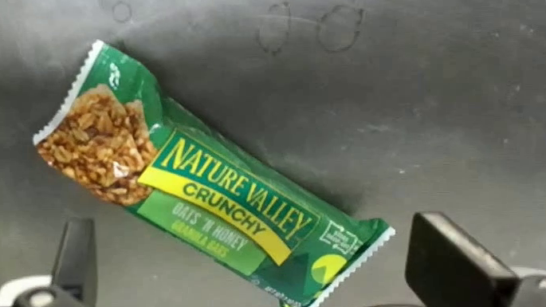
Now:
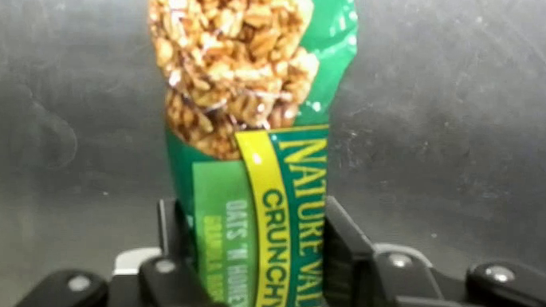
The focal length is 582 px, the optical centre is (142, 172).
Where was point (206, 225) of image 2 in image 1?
moved
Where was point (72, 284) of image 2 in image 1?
on the gripper
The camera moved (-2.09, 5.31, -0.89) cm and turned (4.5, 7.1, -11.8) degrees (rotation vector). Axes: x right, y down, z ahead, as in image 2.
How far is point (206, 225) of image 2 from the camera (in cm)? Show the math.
In image 1: it moved, so can't triangulate
Depth: about 14.5 cm
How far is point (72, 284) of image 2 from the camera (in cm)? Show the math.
In image 1: it moves with the camera, so can't triangulate
Depth: about 12.1 cm
